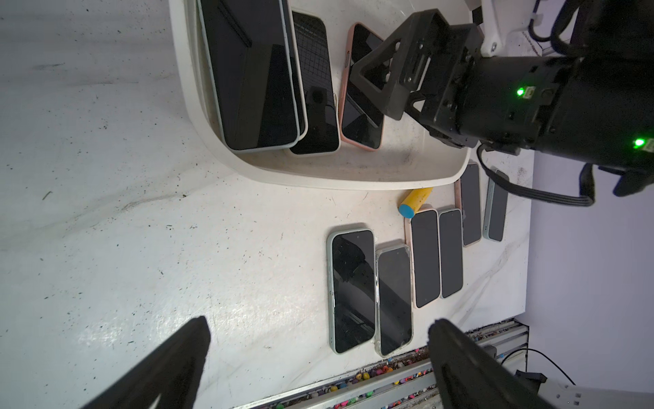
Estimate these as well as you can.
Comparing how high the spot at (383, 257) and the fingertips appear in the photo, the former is higher.
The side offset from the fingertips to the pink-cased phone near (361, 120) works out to 5.4 cm to the right.
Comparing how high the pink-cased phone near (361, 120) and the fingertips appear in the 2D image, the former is higher.
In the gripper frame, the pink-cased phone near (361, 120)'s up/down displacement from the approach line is 3.9 cm up.
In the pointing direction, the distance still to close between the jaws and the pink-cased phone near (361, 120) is 26.1 cm.
